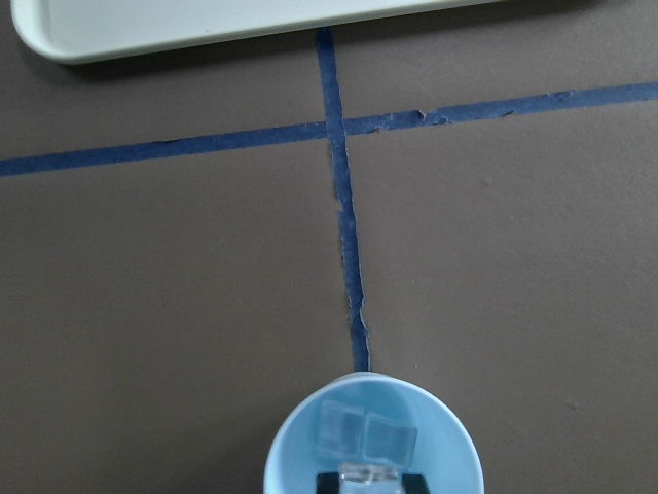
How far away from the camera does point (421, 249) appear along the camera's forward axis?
26.0cm

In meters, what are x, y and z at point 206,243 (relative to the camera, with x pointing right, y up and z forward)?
(-0.069, 0.001, 0.264)

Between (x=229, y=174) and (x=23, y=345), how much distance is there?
0.147 meters

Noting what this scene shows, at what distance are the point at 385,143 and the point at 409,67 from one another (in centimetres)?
4.7

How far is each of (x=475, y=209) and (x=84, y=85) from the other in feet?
0.772

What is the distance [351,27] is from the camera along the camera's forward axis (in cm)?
27.6

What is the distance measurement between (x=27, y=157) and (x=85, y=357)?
0.120 metres

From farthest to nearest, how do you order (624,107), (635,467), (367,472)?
1. (624,107)
2. (635,467)
3. (367,472)

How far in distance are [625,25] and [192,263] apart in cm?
28.2

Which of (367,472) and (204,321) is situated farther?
(204,321)

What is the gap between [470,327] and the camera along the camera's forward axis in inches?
10.04

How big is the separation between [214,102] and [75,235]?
108 mm

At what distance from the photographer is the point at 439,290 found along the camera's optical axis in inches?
10.14

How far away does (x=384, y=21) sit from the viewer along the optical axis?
27.6 cm

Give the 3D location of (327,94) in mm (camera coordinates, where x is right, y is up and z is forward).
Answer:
(-2, 86, 272)

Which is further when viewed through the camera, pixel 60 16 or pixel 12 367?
pixel 60 16

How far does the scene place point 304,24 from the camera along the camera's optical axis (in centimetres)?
26.9

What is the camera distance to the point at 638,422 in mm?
247

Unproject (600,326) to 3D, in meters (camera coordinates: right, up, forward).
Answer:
(0.144, -0.043, 0.253)

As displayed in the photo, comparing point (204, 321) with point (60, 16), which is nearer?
point (204, 321)

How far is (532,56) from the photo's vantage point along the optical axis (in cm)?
27.1

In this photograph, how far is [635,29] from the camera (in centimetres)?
27.1

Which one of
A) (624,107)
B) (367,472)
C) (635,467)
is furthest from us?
(624,107)
